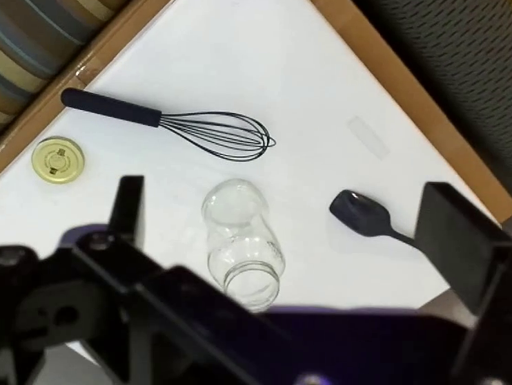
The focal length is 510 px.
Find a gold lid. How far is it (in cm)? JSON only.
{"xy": [57, 159], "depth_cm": 66.0}
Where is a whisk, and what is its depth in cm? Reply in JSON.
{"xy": [145, 114], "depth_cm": 61.7}
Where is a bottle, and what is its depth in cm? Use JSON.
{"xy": [243, 243], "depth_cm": 56.4}
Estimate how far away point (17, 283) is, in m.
0.099
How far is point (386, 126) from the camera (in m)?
0.659
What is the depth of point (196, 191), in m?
0.689
